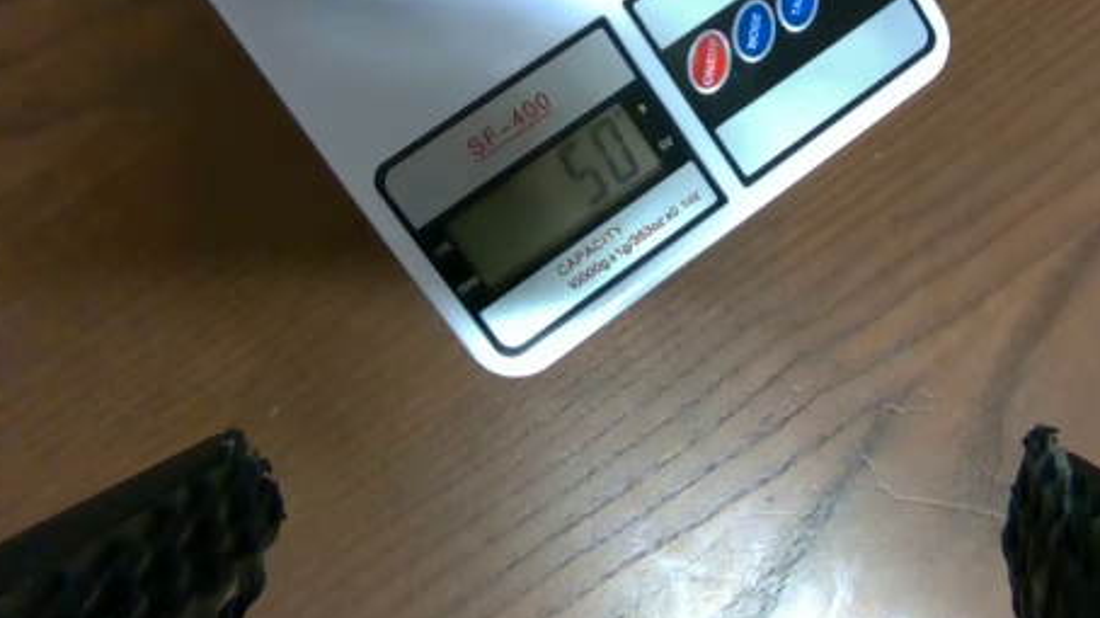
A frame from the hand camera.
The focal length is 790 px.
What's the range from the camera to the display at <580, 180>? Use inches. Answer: 7.6 inches
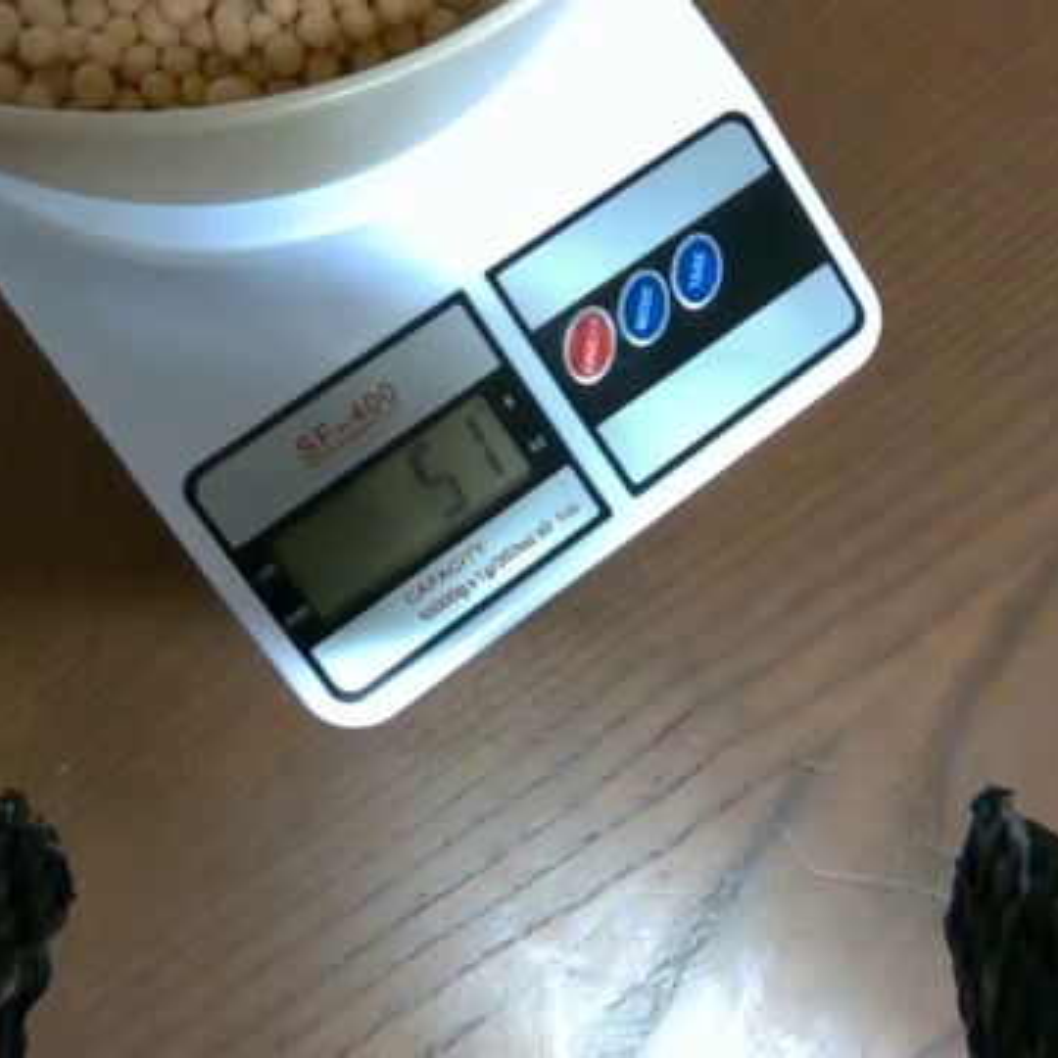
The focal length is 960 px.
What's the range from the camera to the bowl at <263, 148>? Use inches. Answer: 4.7 inches
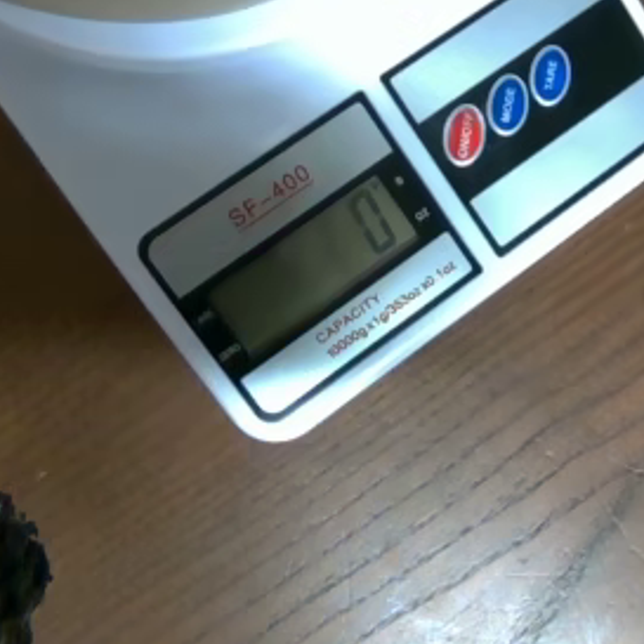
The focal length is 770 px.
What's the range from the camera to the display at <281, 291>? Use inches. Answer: 7.4 inches
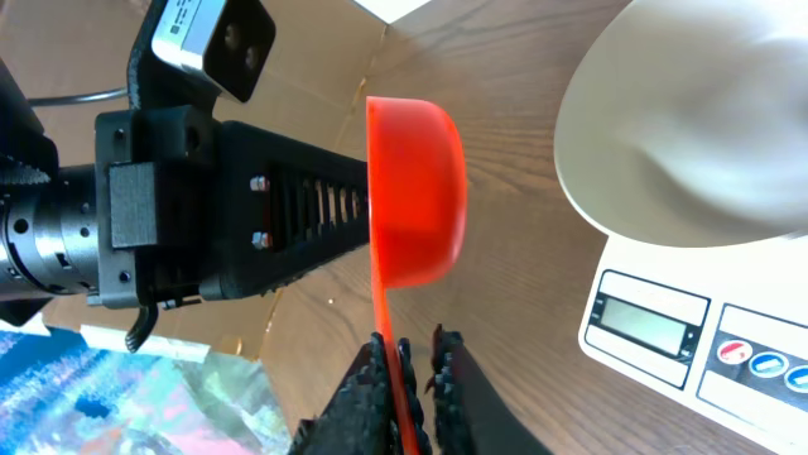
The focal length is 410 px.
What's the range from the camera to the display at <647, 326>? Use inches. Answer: 9.9 inches
